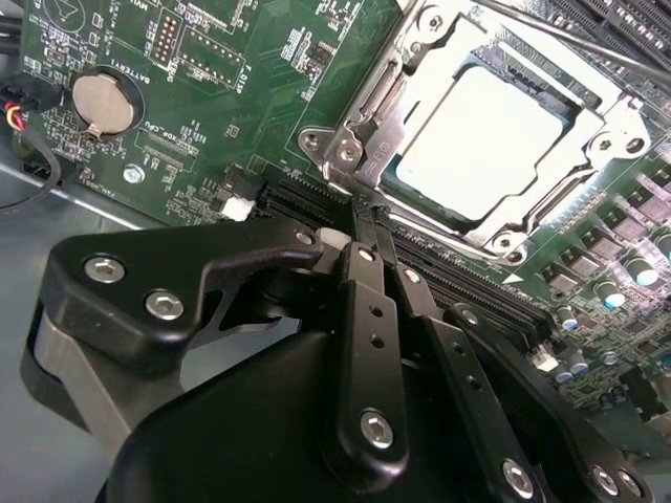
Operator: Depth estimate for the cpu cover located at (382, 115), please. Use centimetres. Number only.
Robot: 13.2
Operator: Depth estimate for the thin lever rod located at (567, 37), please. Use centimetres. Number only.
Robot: 12.0
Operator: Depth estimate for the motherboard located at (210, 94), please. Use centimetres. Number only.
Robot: 13.8
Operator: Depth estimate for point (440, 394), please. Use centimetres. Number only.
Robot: 8.2
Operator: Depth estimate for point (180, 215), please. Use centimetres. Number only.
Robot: 16.7
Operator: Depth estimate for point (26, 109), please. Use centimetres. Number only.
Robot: 12.9
